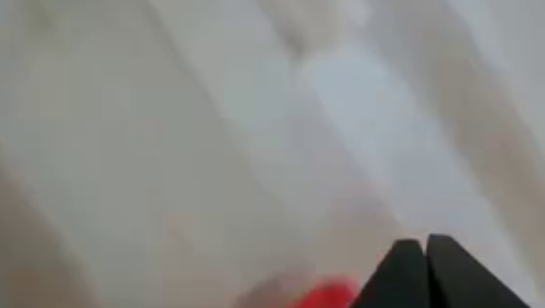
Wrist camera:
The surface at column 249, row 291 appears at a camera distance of 297 mm.
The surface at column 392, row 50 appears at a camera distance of 302 mm.
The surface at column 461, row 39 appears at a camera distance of 302 mm.
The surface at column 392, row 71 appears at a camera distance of 302 mm.
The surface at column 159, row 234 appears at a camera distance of 298 mm.
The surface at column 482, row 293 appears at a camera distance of 78 mm.
